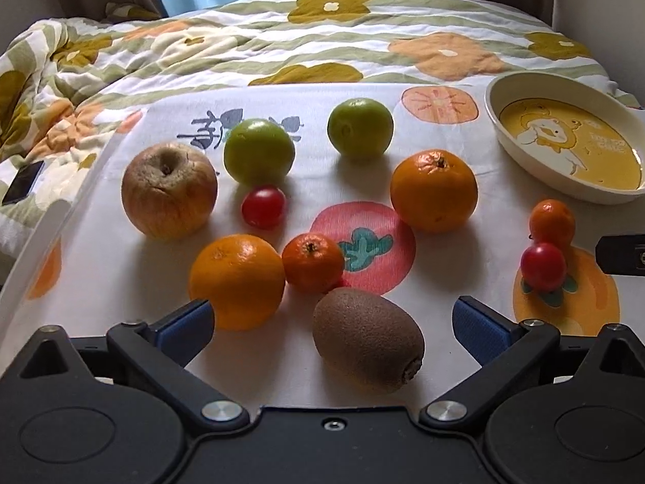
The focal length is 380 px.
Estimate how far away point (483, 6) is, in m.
1.09
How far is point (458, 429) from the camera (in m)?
0.06
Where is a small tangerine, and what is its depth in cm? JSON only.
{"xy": [313, 262], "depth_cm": 22.0}
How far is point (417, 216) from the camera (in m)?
0.24
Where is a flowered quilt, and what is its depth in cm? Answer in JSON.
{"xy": [290, 35], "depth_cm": 98.3}
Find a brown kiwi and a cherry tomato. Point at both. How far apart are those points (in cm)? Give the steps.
Brown kiwi: pixel (368, 340), depth ≈ 17.6 cm
Cherry tomato: pixel (263, 207), depth ≈ 26.2 cm
Difference across the image ≈ 9.3 cm
Depth difference = 26.2 - 17.6 = 8.6 cm
Distance = √(difference across the image² + depth difference²) = √(9.3² + 8.6²) = 12.7 cm
